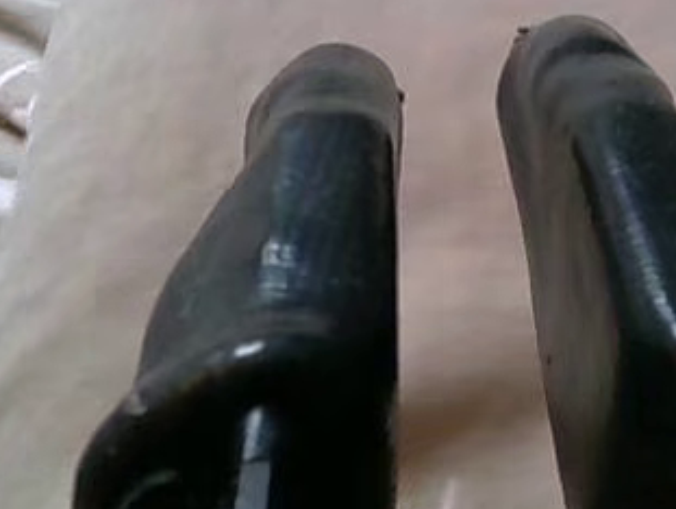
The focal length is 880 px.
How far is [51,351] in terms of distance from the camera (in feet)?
0.637

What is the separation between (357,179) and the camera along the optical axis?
0.070 meters

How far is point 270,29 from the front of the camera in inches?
8.26

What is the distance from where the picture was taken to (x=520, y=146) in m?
0.094
